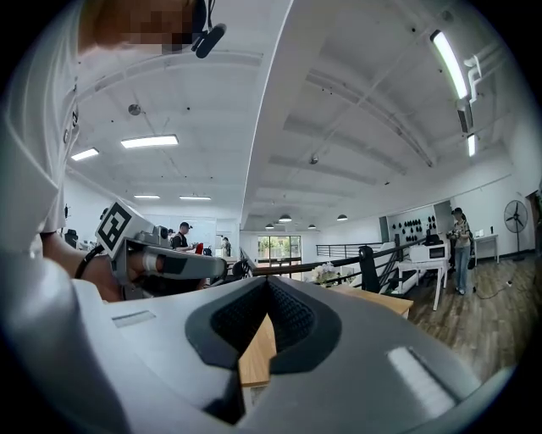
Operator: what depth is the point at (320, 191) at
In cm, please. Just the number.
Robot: 559.6
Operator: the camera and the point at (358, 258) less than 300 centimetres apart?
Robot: yes
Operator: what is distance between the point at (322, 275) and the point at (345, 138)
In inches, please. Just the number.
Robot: 129.9
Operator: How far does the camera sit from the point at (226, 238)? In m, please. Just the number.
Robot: 5.722
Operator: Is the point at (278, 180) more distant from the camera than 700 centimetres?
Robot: no
